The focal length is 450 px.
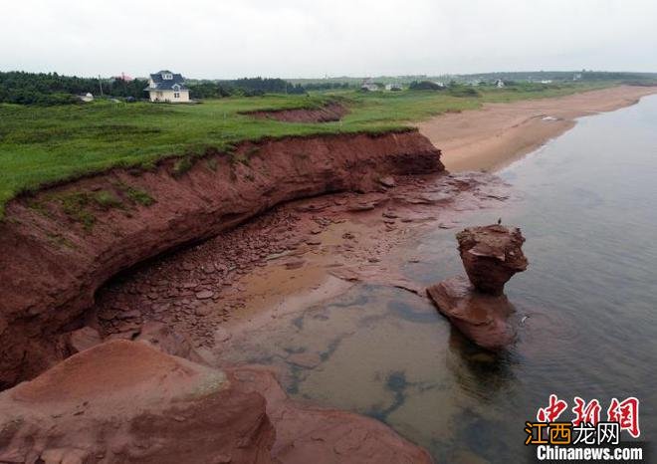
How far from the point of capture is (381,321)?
1371 centimetres

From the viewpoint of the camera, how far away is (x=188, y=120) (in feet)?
89.2

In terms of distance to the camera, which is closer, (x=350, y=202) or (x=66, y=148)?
(x=66, y=148)

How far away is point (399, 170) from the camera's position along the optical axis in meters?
29.3

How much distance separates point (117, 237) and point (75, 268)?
2.09 m

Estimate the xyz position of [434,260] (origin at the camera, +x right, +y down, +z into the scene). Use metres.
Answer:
(4.25, 1.14, 18.11)

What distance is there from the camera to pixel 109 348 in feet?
22.5

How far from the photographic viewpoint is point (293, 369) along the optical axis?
11508 mm

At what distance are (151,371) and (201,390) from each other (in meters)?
0.84

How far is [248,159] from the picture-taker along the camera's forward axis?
21.1 meters

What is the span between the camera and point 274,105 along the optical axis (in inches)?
1689

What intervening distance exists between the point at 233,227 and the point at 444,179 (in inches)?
632

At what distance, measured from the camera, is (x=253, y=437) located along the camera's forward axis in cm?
670

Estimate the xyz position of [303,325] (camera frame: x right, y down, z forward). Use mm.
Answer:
(-758, 2780, 13492)

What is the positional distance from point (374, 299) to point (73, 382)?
998 cm

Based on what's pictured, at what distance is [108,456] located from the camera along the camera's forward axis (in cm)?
563

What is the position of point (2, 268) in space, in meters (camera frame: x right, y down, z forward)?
(-7.54, 0.84, 10.45)

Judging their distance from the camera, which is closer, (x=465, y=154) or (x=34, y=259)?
(x=34, y=259)

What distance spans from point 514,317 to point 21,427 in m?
12.5

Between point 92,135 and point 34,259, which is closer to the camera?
point 34,259

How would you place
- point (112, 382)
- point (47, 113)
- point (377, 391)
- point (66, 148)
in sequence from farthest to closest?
point (47, 113) > point (66, 148) > point (377, 391) > point (112, 382)

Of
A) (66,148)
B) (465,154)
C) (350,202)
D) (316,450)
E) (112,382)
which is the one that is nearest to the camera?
(112,382)

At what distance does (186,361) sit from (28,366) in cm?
514
